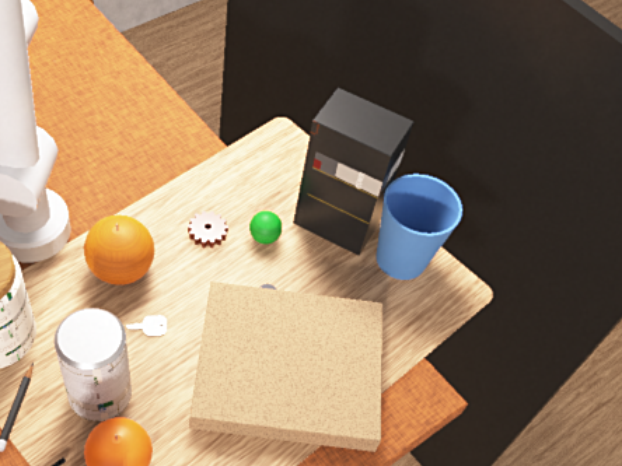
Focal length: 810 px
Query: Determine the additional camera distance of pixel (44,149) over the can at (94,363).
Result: about 134 mm
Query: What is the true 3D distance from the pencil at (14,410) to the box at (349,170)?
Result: about 433 mm
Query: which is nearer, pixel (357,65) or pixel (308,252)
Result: pixel (308,252)
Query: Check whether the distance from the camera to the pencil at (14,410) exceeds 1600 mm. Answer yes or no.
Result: no
